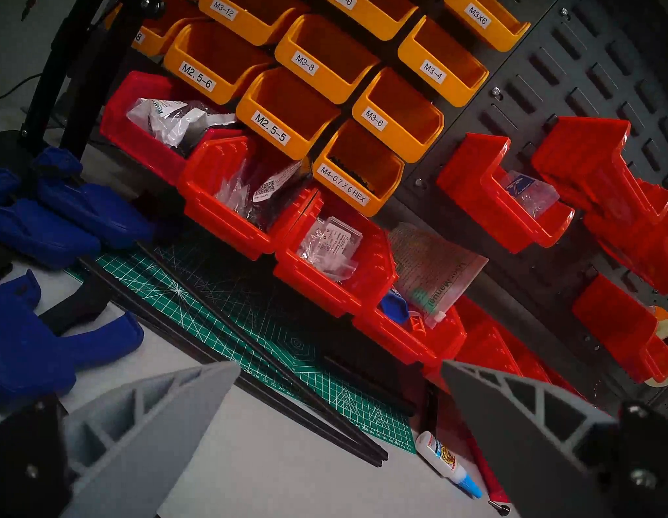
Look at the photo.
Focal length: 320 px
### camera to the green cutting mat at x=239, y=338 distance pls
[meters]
0.306 m

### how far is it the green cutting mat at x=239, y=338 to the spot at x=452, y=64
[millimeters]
395 mm

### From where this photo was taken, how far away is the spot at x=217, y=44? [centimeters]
34.8 cm

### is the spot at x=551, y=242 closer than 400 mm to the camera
yes

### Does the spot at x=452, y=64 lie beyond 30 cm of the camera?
yes

